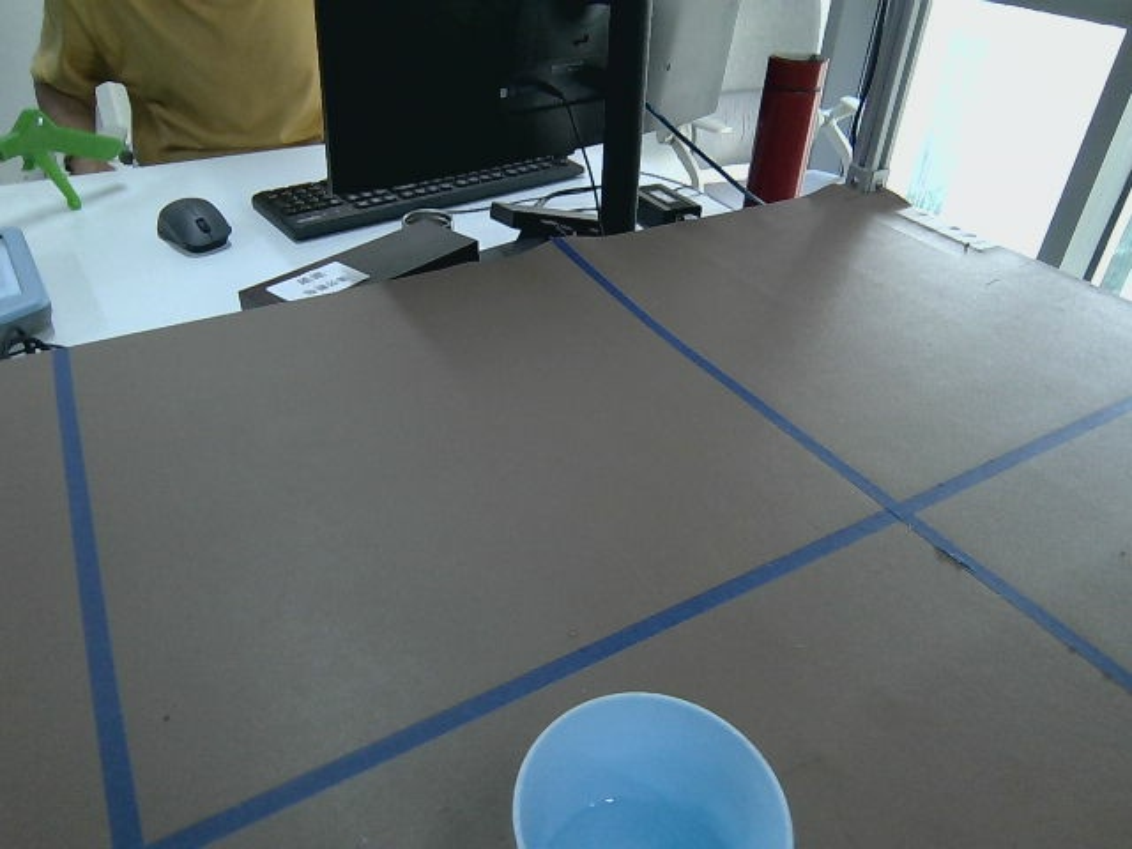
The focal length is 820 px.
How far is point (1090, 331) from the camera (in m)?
0.66
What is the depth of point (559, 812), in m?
0.27
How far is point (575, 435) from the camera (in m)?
0.51
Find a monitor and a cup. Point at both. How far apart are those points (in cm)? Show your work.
Monitor: pixel (478, 91), depth: about 75.7 cm
Cup: pixel (653, 787), depth: about 27.3 cm
Difference across the image: about 44.4 cm
Depth difference = 75.7 - 27.3 = 48.4 cm
Distance = sqrt(difference across the image^2 + depth difference^2) = sqrt(44.4^2 + 48.4^2) = 65.7 cm
